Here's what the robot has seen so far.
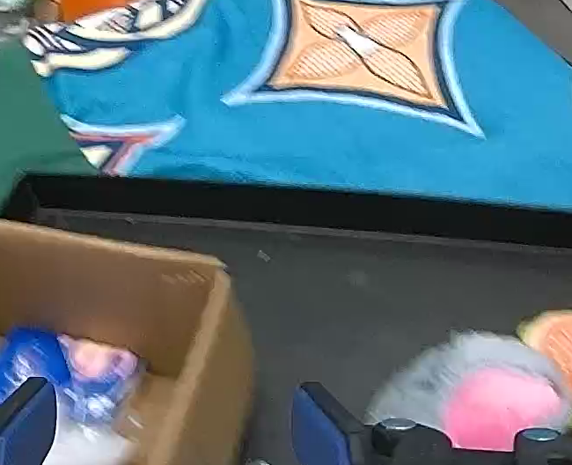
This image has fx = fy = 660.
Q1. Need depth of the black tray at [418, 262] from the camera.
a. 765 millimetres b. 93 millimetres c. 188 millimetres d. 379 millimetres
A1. d. 379 millimetres

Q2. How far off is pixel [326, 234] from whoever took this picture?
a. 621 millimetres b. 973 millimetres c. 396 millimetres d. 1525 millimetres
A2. c. 396 millimetres

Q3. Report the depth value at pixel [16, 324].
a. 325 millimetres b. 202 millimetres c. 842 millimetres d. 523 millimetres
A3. a. 325 millimetres

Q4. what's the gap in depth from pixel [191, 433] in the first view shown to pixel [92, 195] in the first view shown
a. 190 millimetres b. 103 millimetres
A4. a. 190 millimetres

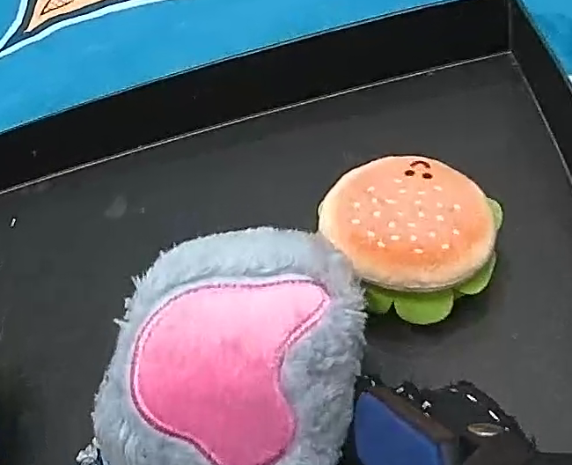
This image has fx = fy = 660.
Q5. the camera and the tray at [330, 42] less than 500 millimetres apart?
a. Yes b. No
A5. a. Yes

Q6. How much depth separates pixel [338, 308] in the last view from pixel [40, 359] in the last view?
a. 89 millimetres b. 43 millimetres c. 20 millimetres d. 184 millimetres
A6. a. 89 millimetres

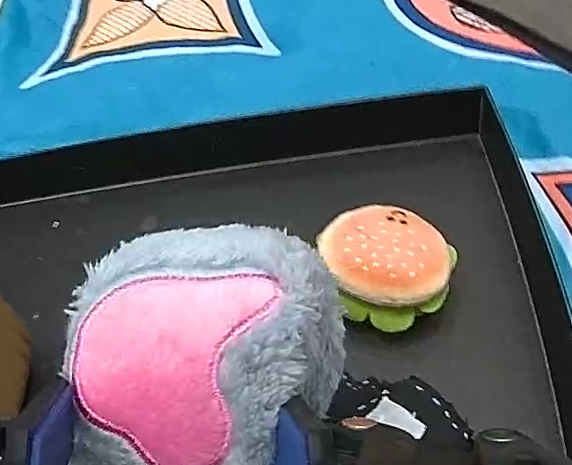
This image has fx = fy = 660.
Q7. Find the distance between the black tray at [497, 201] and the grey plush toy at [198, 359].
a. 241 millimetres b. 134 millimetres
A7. a. 241 millimetres

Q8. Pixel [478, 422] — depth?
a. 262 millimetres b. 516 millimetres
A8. a. 262 millimetres

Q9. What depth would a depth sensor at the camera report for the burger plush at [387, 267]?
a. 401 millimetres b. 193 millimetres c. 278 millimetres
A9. c. 278 millimetres

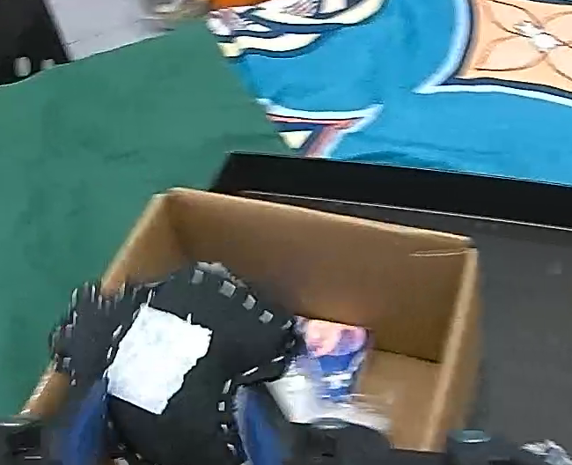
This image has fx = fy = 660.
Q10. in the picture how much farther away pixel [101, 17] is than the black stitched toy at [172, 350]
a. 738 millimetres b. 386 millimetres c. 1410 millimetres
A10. c. 1410 millimetres

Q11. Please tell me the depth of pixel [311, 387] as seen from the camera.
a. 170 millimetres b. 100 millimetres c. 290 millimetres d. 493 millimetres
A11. c. 290 millimetres

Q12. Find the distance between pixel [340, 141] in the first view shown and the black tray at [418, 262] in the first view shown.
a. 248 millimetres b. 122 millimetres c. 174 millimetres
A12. b. 122 millimetres

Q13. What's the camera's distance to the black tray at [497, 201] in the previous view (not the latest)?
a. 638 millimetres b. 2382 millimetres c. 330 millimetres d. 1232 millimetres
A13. c. 330 millimetres

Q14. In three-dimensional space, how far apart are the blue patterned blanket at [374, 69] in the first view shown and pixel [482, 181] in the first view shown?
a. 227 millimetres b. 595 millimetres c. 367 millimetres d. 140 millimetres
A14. d. 140 millimetres

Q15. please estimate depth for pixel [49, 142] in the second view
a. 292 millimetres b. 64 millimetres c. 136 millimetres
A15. a. 292 millimetres

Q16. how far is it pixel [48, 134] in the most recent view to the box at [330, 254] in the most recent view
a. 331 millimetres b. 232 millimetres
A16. a. 331 millimetres

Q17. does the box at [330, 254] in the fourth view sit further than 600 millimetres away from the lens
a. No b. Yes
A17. a. No

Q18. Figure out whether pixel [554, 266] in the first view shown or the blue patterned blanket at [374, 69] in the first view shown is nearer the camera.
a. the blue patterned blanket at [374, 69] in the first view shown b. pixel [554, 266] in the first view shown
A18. b. pixel [554, 266] in the first view shown

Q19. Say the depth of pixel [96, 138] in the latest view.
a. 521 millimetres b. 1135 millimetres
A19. a. 521 millimetres

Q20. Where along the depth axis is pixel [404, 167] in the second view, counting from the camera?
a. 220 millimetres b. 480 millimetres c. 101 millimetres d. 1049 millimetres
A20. a. 220 millimetres

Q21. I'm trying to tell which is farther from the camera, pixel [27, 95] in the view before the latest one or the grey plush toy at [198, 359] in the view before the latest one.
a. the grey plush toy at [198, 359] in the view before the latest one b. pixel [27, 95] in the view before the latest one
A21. b. pixel [27, 95] in the view before the latest one

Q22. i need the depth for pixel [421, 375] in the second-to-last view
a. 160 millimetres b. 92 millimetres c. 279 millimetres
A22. c. 279 millimetres

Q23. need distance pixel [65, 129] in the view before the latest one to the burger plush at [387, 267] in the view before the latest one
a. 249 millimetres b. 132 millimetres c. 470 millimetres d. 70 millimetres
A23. a. 249 millimetres

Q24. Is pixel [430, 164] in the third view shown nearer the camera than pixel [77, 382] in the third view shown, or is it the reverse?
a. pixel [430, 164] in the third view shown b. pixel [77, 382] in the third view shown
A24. b. pixel [77, 382] in the third view shown

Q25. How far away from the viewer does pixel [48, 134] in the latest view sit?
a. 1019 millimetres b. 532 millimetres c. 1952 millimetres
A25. b. 532 millimetres

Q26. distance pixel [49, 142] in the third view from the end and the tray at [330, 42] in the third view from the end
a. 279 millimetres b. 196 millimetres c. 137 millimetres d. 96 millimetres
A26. c. 137 millimetres

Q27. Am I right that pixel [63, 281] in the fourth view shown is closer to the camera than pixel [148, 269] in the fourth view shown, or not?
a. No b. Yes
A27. a. No

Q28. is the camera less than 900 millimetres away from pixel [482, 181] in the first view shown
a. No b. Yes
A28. b. Yes

